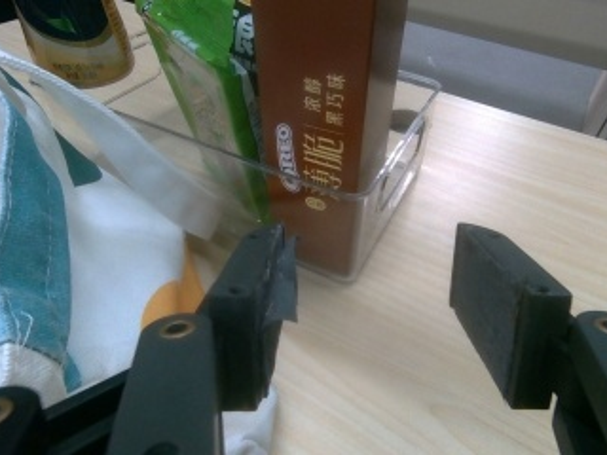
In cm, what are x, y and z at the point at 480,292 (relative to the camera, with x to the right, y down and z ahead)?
(3.8, 1.4, 8.6)

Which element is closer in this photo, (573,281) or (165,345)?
(165,345)

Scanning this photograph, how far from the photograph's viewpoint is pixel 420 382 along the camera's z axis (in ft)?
0.735

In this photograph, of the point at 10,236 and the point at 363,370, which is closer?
the point at 10,236

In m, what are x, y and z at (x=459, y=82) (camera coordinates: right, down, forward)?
(0.725, -0.672, 1.855)

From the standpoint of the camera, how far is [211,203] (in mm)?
218

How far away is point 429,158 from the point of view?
0.370 m

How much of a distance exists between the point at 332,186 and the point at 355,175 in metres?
0.016

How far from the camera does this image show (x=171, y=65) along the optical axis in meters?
0.249

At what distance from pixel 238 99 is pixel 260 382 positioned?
0.168 m

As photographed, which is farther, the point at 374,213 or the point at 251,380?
the point at 374,213

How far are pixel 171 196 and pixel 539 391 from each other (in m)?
0.174

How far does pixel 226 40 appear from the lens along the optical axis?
191 millimetres

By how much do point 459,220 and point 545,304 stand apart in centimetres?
25.9

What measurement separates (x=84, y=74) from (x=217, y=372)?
0.258 m

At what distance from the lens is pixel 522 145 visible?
1.269 feet

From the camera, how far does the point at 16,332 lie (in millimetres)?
101

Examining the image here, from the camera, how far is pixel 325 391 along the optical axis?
222mm

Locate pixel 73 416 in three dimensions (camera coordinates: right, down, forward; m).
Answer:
(-0.034, 0.028, 0.063)

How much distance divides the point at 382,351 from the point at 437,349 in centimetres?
3.3

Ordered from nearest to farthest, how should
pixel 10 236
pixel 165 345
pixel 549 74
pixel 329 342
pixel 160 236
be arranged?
pixel 165 345 → pixel 10 236 → pixel 160 236 → pixel 329 342 → pixel 549 74

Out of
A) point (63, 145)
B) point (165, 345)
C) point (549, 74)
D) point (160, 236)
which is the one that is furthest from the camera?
point (549, 74)

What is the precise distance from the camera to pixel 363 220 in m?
0.232
